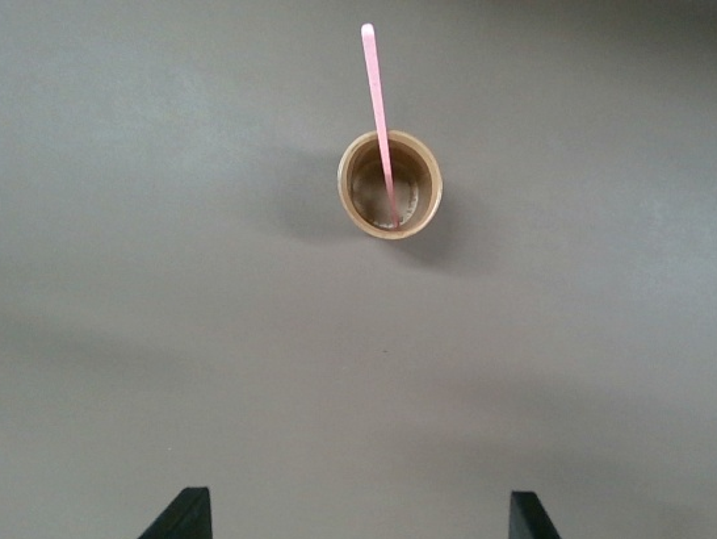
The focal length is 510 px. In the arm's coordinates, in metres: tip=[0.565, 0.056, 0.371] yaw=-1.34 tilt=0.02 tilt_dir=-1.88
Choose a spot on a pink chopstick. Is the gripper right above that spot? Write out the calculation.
Pink chopstick: pixel (370, 51)
Going straight down, the gripper lands at: (377, 328)
Offset right in the image ≈ 0.003 m
Offset up in the image ≈ 0.197 m
Image right, in the arm's axes = (cos(yaw), sin(yaw)) = (cos(-1.34), sin(-1.34)) = (0.229, -0.973)
Image up, in the arm's axes = (-sin(yaw), cos(yaw)) = (0.973, 0.229)
Move = offset right × image right + offset up × image up = 0.003 × (0.229, -0.973) + 0.197 × (0.973, 0.229) = (0.192, 0.042) m
Goal = tip + move = (0.565, 0.056) + (0.192, 0.042) = (0.757, 0.098) m
Distance to move = √(0.192² + 0.042²) = 0.197 m
Lined up (within 0.02 m)? 0.197 ≥ 0.02, so no
